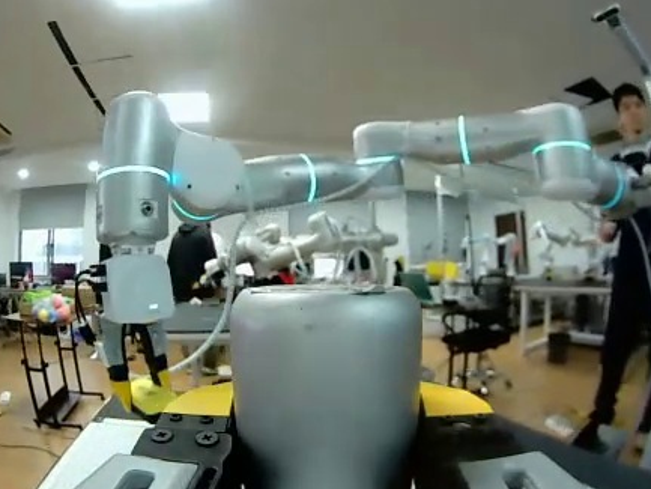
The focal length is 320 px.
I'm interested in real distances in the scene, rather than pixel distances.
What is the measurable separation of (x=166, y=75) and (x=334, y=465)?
2.946 m

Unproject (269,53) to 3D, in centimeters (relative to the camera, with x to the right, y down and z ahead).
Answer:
(-44.2, -149.4, 214.8)

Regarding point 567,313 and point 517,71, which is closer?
point 517,71

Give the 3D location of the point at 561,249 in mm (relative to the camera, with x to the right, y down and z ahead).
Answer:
(2820, 45, 3058)

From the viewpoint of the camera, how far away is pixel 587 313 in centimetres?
258.0

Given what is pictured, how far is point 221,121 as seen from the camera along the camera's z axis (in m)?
3.218

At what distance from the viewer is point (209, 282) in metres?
1.589

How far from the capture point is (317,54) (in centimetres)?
220.7

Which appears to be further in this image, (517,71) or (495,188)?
(495,188)

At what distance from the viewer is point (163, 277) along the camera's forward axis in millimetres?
341

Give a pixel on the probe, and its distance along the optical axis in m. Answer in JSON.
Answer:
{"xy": [328, 419], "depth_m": 0.065}

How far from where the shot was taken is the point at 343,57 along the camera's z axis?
2.250 metres

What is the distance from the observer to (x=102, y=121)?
266.0 centimetres

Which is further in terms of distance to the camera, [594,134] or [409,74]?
[594,134]

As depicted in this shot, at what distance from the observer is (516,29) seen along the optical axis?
1624 millimetres

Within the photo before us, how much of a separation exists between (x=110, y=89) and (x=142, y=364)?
9.168 feet

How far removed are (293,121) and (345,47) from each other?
137.9 cm

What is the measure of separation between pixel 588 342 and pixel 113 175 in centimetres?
374.5
